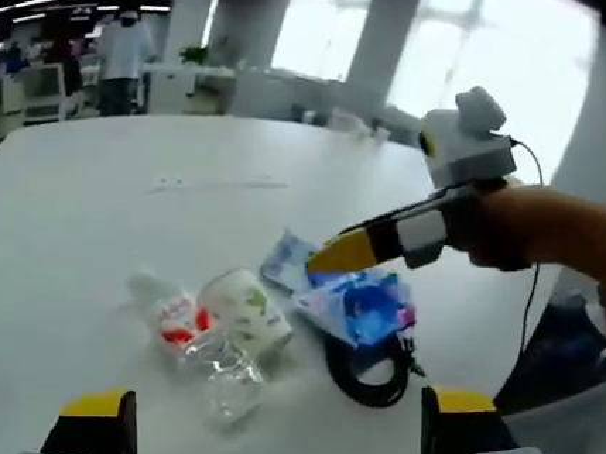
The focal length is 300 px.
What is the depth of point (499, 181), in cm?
17.5
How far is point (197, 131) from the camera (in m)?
0.82
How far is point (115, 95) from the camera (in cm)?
210.5
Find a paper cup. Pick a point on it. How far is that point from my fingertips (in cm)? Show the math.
Where the fingertips would meet: at (265, 382), depth ≈ 12.4 cm
Paper cup: at (235, 298), depth ≈ 27.1 cm
Forward = object depth - fingertip depth = 27.1 - 12.4 = 14.7 cm
Right of the fingertips ≈ -3.0 cm
Down from the fingertips ≈ -2.2 cm
Straight-line distance = sqrt(forward^2 + right^2 + down^2) = sqrt(14.7^2 + (-3.0)^2 + (-2.2)^2) = 15.2 cm
